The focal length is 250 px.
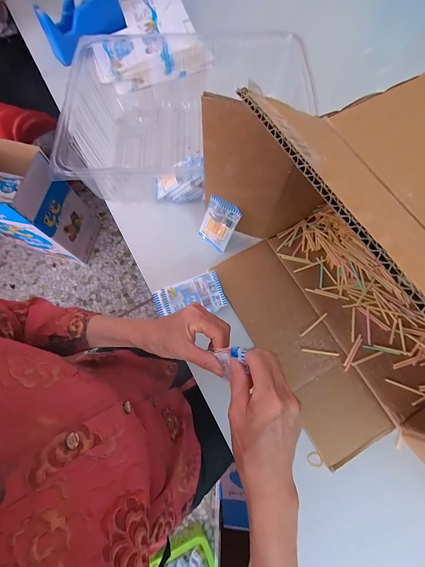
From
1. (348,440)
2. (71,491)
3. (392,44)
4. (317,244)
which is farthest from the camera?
(392,44)

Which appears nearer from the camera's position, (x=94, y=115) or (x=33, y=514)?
(x=33, y=514)

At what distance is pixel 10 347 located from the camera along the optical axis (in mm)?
248

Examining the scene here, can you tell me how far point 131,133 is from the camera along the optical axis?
0.569 meters

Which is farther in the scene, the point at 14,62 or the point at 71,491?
the point at 14,62

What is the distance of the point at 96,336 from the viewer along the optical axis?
335 millimetres

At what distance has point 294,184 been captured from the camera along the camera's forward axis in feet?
1.151

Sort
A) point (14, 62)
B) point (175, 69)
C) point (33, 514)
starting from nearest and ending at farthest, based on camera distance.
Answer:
point (33, 514)
point (175, 69)
point (14, 62)

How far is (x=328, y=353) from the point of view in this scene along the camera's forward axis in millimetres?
419

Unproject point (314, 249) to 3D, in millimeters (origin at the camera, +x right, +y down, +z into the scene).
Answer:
(197, -65, 478)

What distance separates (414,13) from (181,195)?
3.673ft

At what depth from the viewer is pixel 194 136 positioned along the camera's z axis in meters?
0.583

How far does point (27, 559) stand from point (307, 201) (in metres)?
0.497

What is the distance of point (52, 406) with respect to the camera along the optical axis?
252 mm

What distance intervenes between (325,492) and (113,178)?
706mm

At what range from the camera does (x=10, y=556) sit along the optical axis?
15.8 centimetres

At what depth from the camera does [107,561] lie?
0.198 m

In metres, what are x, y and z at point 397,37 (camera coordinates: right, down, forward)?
(0.675, -0.898, 0.905)

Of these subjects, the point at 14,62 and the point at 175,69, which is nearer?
the point at 175,69

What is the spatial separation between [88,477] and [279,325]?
328mm

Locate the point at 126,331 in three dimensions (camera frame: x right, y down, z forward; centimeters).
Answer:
(-11.0, 6.1, 31.7)

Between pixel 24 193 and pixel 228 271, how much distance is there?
2.617 feet

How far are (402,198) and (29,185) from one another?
3.317 ft
